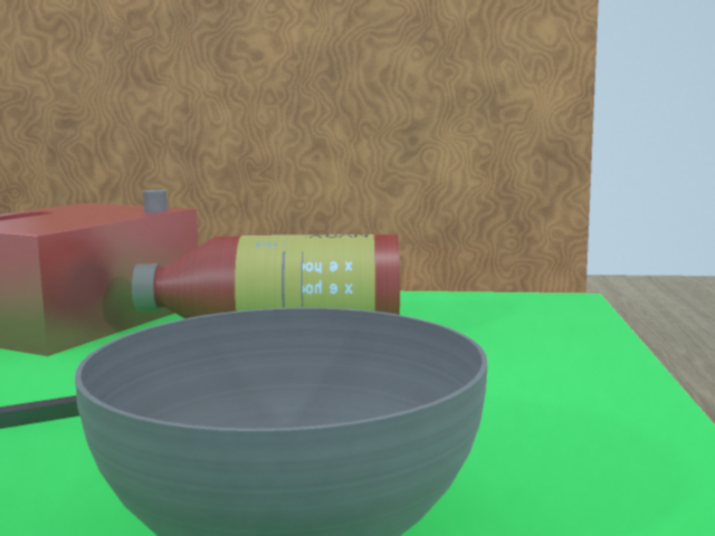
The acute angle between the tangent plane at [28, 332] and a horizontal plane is 90 degrees.
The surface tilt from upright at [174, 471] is 8 degrees.
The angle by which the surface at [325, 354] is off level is 76 degrees.
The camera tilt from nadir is 79 degrees.
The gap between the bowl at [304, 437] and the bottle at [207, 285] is 15 centimetres.
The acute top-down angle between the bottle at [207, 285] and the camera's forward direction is 90 degrees.
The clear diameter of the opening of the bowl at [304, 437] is 12 centimetres.
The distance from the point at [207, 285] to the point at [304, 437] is 29 centimetres.
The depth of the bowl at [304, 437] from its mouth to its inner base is 5 centimetres.
